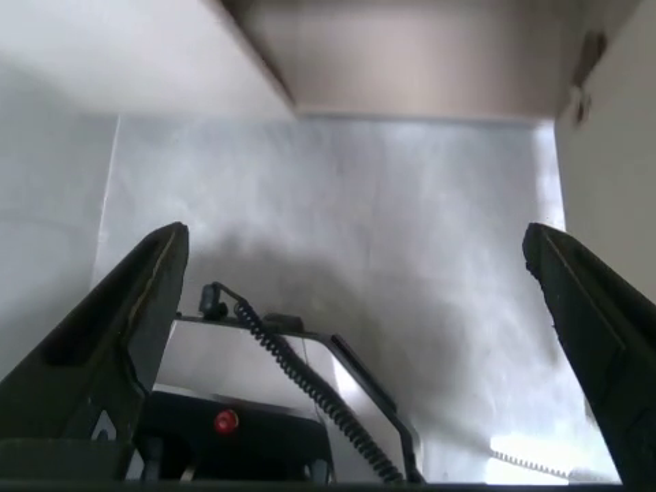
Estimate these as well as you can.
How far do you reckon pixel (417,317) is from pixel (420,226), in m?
0.150m.
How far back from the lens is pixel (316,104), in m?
0.672m.
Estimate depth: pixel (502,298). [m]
0.700m.
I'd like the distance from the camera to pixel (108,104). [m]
0.731m.
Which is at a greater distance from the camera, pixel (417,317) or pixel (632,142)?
Pixel (417,317).
